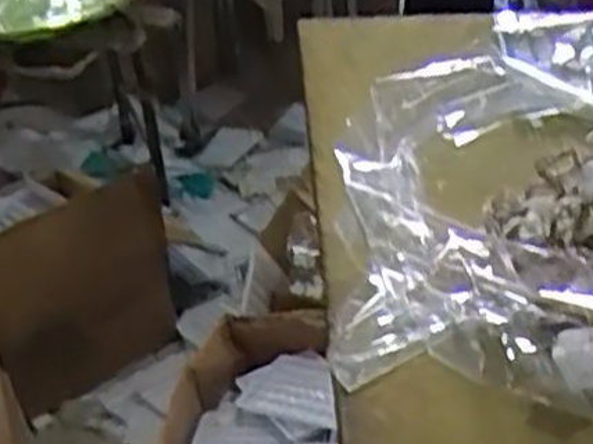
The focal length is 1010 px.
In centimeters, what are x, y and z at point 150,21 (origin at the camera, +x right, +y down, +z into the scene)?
(-22.5, -31.2, 162.1)

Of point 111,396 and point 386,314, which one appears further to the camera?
point 111,396

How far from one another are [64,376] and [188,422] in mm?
544

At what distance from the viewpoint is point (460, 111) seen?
0.482m

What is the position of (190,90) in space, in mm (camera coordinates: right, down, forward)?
(-216, -271, 2137)

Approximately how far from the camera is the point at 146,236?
4.202ft

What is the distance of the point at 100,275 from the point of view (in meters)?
1.304

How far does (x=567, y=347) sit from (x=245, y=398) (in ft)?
2.265

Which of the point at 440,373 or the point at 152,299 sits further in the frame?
the point at 152,299

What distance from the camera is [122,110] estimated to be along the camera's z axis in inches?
76.55

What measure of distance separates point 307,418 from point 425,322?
1.944 feet

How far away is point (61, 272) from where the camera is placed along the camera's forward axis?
130.4 centimetres

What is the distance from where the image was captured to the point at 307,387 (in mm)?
1033

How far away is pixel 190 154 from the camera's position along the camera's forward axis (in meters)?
1.994

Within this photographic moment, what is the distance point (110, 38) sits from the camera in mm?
1519

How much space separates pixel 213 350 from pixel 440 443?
2.324ft

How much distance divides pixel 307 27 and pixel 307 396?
0.421 m

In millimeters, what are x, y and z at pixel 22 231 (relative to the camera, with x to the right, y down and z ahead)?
(-330, 12, 1264)

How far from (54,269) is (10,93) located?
1.871ft

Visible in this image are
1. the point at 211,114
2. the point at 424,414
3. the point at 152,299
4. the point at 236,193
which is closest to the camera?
the point at 424,414

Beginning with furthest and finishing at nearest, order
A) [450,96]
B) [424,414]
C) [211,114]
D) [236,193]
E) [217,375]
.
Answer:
[211,114] → [236,193] → [217,375] → [450,96] → [424,414]

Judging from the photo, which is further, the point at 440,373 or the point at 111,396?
the point at 111,396

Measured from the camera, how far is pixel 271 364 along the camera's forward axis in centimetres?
109.4
